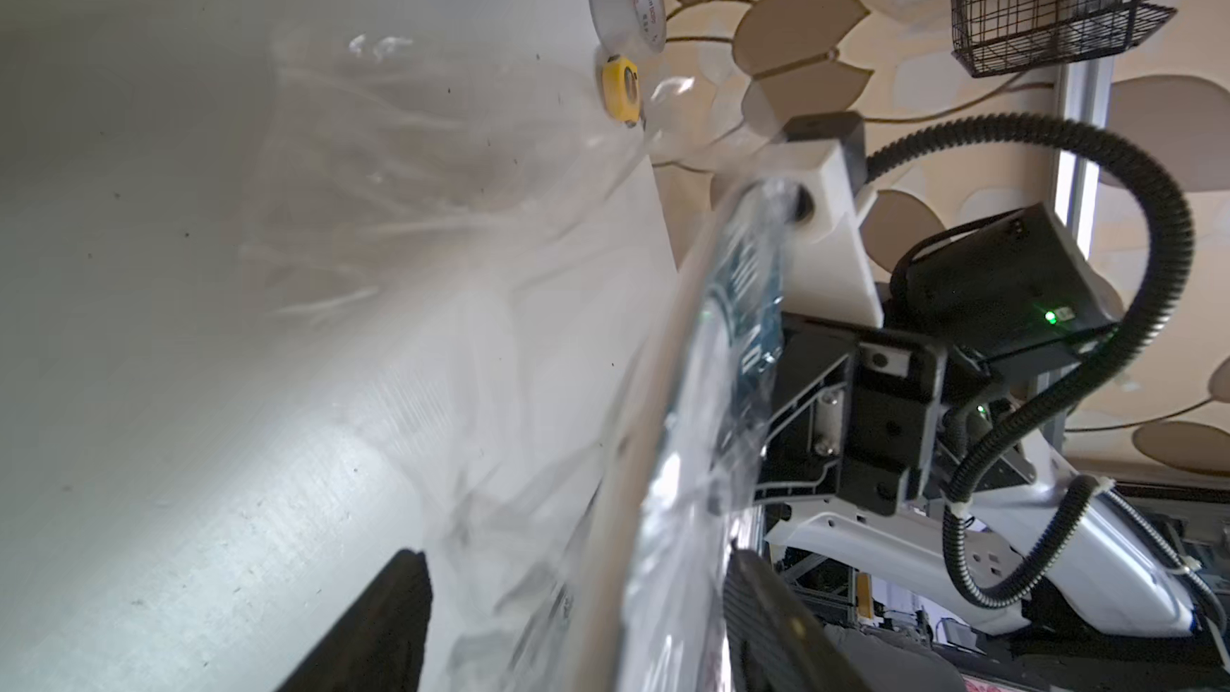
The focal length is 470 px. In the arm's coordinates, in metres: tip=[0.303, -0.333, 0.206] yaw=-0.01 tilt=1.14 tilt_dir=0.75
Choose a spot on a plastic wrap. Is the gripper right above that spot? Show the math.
Plastic wrap: pixel (416, 178)
Going straight down, the gripper lands at: (199, 494)
Gap right in the picture: about 0.086 m
Gap up in the picture: about 0.161 m
Picture right, in the arm's axes = (cos(yaw), sin(yaw)) = (cos(-0.01), sin(-0.01)) = (1.000, -0.010)
Picture up, in the arm's axes = (-sin(yaw), cos(yaw)) = (0.010, 1.000)
Move = gap right * picture right + gap up * picture up = 0.086 * (1.000, -0.010) + 0.161 * (0.010, 1.000) = (0.088, 0.160) m
Goal = tip + move = (0.303, -0.333) + (0.088, 0.160) = (0.391, -0.173) m
Length of the move = sqrt(0.088^2 + 0.160^2) = 0.183 m
Lined up (within 0.02 m)? 0.183 >= 0.02, so no
